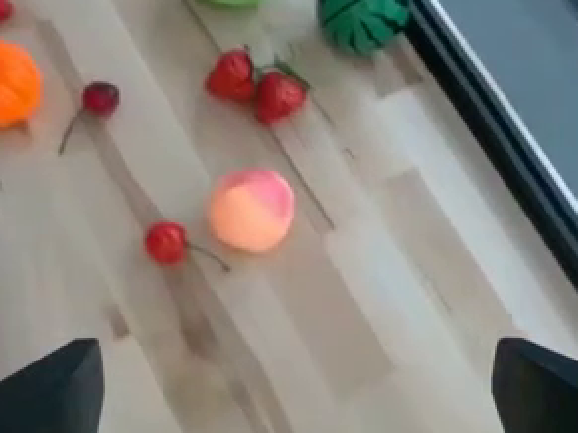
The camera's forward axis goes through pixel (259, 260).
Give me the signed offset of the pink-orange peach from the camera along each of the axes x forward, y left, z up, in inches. 14.6, 0.1, 1.2
